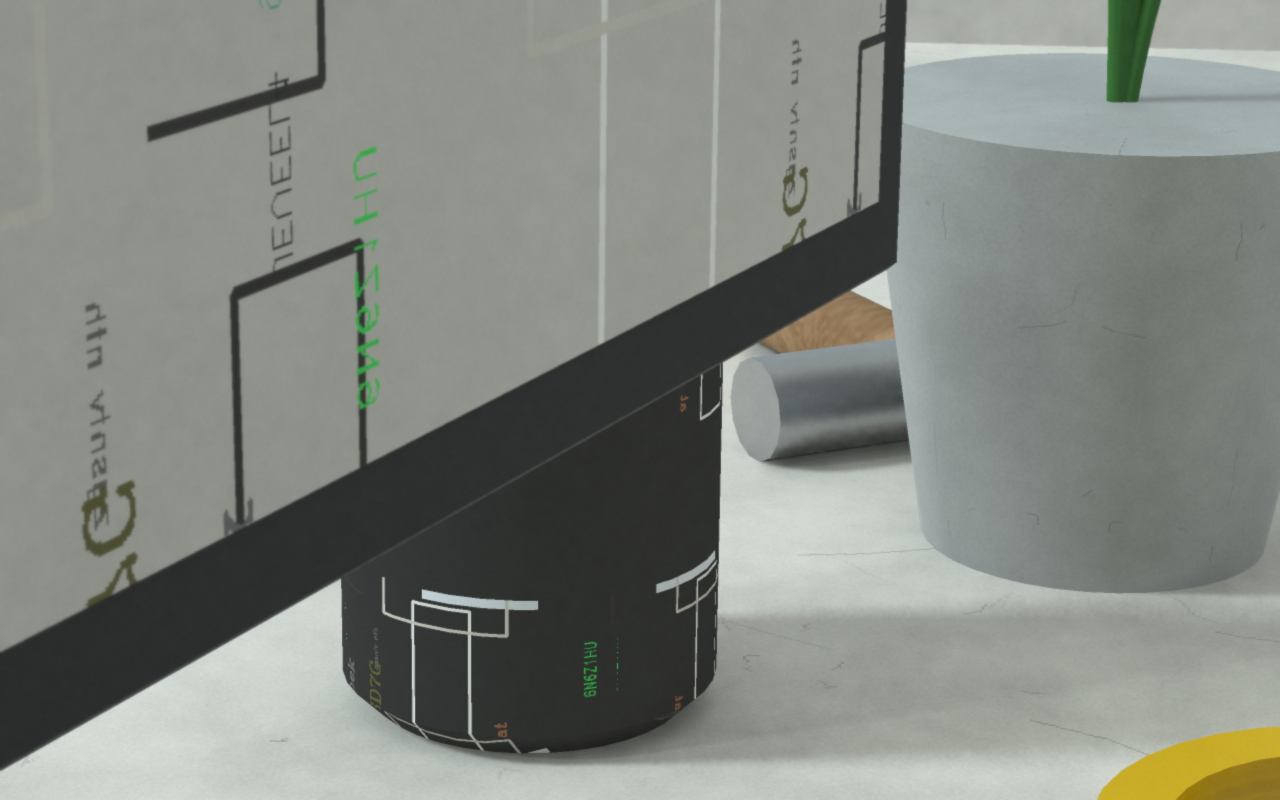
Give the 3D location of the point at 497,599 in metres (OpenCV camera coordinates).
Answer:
(-0.027, 0.038, 0.582)

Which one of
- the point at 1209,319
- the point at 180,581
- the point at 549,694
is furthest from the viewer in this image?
the point at 1209,319

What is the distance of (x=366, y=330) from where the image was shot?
0.31 meters

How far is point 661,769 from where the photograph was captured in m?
0.59

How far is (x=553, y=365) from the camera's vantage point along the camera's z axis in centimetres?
34.6

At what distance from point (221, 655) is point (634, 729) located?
10.0 centimetres

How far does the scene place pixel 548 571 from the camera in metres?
0.58

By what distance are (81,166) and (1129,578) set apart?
0.46 metres

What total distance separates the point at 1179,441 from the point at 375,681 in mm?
192

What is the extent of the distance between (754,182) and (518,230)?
0.203 feet

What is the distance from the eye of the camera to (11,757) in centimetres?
26.7

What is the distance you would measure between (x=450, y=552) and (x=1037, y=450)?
15.8 centimetres

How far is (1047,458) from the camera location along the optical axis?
2.217ft

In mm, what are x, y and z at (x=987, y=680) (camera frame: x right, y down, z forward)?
(73, 59, 637)

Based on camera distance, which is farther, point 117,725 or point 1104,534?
point 1104,534

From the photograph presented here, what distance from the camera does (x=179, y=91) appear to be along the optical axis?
0.27 metres

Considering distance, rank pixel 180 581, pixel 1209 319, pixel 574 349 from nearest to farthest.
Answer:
pixel 180 581 → pixel 574 349 → pixel 1209 319

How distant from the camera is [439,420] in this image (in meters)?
0.33

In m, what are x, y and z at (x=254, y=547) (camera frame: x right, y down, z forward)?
(-0.038, 0.015, 0.297)

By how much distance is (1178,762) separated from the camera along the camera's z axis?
0.54m

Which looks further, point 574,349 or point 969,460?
point 969,460

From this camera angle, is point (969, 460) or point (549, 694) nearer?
point (549, 694)

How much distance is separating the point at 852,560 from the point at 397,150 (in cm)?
40.8
